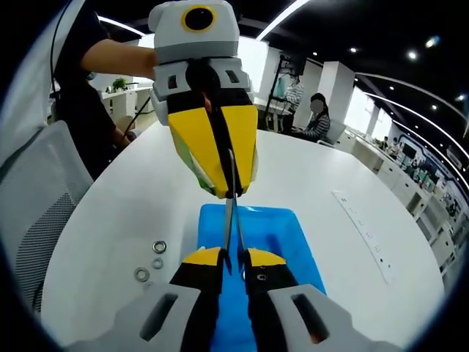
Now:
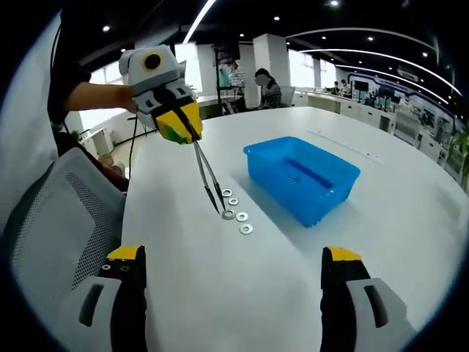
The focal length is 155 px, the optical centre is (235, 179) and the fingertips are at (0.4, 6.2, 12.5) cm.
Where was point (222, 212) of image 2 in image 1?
[138, 266]
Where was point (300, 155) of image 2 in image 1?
[286, 240]
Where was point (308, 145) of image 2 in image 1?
[299, 232]
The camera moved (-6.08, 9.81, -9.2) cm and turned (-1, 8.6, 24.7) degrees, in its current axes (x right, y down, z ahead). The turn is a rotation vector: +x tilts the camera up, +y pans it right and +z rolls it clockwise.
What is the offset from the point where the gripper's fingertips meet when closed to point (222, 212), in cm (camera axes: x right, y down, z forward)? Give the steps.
In image 1: (138, 266)
Lens distortion: too large to triangulate
Depth by eye ≈ 21.5 cm
Right of the camera = (x - centre x) * depth / focal length = (222 - 235) * 21.5 / 155 = -1.8 cm
Down from the camera = (y - centre y) * depth / focal length = (212 - 179) * 21.5 / 155 = 4.6 cm
From the fingertips = (right, down, depth) - fingertips = (-1.8, 4.6, 21.5) - (0.4, 6.2, 12.5) = (-2.2, -1.6, 9.0) cm
Is that point where the fingertips would close? no
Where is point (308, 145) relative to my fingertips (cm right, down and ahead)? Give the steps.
In image 1: (299, 232)
Lens distortion: too large to triangulate
Depth by eye ≈ 26.5 cm
Right of the camera ≈ 13.9 cm
Down from the camera ≈ -6.4 cm
From the fingertips = (right, down, depth) - fingertips = (13.9, -6.4, 26.5) - (0.4, 6.2, 12.5) = (13.5, -12.6, 14.0) cm
Is that point where the fingertips would close? no
